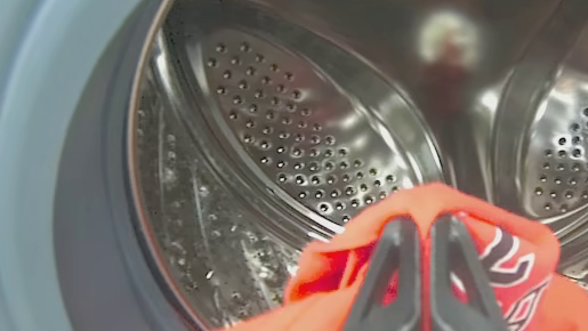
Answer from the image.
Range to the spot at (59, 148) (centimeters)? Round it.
17 centimeters.
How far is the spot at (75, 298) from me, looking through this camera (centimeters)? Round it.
21 centimeters.
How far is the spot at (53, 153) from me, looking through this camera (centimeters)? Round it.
17 centimeters.
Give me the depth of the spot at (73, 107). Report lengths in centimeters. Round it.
17 centimeters.
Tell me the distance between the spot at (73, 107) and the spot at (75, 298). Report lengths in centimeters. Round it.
7 centimeters.
